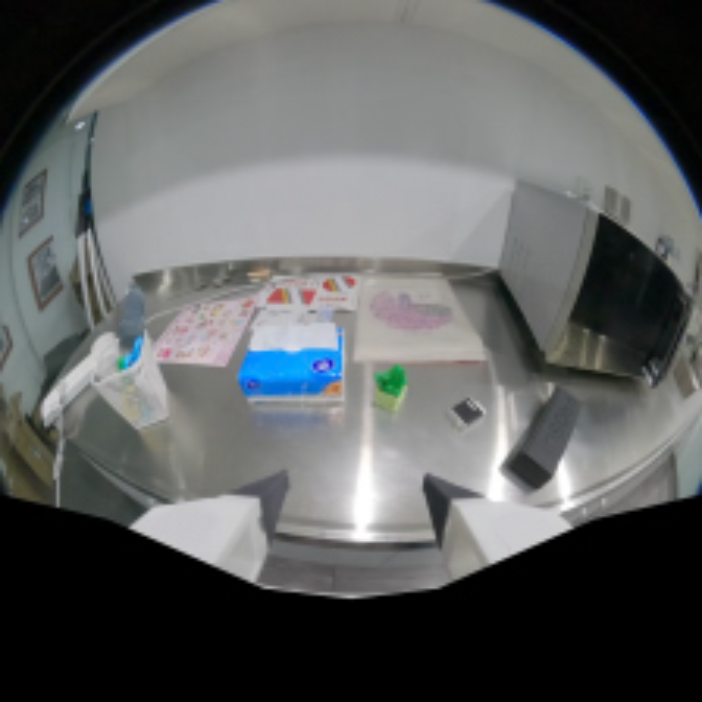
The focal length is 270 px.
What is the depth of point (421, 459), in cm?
29.6
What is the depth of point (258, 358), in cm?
35.4
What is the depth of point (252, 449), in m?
0.304
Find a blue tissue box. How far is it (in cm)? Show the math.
Pixel: (311, 374)
Edges: (242, 365), (343, 365)
Span in the image = 343 - 242 = 101 px
Actual span: about 13.3 cm
Depth = focal length * actual span / span in the image = 270 * 13.3 / 101 = 35.6 cm
